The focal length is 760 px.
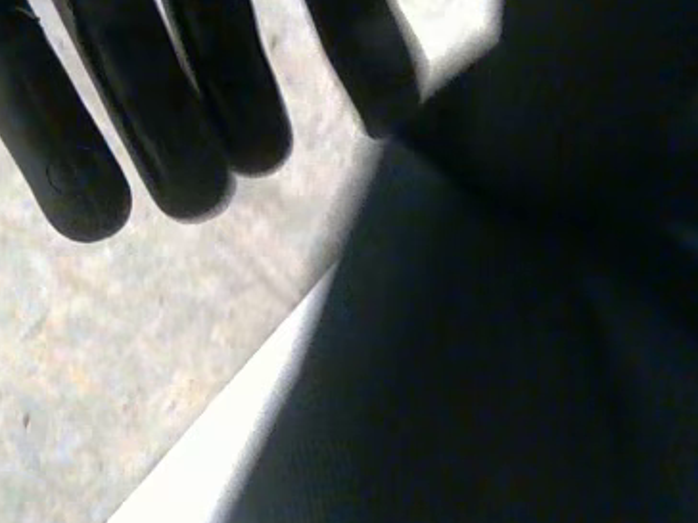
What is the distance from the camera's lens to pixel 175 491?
1.717 ft

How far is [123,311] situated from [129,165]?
11.1 centimetres

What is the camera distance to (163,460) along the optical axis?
22.79 inches

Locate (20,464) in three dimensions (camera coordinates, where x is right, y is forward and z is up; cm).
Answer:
(-24.0, 53.7, -14.9)

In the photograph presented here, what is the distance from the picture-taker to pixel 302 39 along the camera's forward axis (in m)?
0.618

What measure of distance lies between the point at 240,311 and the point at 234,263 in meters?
0.039

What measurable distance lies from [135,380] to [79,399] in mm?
43

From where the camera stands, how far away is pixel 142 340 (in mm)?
573

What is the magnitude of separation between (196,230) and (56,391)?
16.0 cm

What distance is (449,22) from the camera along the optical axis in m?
0.682

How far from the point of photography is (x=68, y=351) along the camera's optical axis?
21.57 inches

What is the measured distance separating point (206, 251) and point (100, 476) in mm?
188

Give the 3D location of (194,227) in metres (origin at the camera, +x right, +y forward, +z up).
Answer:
(-0.122, 0.586, 0.027)

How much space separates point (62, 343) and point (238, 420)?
0.143 meters

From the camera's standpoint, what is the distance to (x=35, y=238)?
1.747 feet

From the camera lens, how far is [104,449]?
564mm

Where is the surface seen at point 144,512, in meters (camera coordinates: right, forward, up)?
(-0.146, 0.532, -0.179)

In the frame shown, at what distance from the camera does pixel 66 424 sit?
0.550 meters
